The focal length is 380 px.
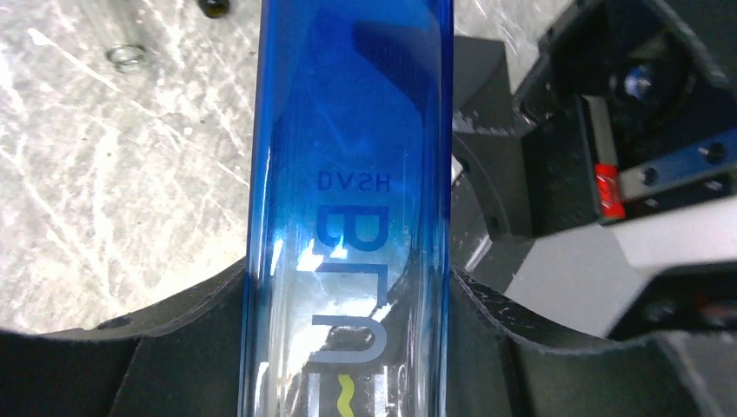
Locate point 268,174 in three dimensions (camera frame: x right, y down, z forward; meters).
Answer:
(-0.028, -0.010, 0.106)

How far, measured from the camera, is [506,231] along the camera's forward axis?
6.82 inches

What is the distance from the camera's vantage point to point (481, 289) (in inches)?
4.04

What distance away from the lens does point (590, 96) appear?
0.472 ft

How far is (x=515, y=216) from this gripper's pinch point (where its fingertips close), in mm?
79

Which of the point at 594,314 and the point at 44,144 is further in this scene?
the point at 594,314

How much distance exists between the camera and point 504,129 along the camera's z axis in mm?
179

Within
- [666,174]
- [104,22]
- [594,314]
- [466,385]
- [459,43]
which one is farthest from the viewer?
[594,314]

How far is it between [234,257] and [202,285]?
0.29 m

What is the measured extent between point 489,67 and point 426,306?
0.437ft

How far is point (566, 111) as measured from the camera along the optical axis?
15.0cm

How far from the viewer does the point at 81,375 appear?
5.0 centimetres

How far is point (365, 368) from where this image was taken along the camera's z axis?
3.94 inches

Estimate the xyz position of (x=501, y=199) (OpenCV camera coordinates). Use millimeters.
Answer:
(62, -5, 172)

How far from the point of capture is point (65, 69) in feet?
1.19

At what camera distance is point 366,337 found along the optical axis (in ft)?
0.33

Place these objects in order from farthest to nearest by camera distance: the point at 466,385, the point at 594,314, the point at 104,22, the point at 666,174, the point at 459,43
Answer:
the point at 594,314, the point at 104,22, the point at 459,43, the point at 666,174, the point at 466,385

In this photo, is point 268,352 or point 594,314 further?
point 594,314

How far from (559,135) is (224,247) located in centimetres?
32.2

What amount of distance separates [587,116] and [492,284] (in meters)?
0.30

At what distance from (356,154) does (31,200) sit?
39.8 centimetres

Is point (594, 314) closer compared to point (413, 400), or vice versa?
point (413, 400)

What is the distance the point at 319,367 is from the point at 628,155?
0.432 feet

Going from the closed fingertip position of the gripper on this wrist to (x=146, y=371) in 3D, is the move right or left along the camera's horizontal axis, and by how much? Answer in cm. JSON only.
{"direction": "left", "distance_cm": 3.0}

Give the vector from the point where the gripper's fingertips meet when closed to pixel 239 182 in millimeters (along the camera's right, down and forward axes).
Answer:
(-125, -46, 234)

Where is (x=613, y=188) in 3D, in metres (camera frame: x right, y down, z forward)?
(0.091, -0.009, 0.138)

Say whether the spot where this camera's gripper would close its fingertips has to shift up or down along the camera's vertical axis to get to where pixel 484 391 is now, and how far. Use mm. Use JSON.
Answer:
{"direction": "down", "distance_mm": 20}
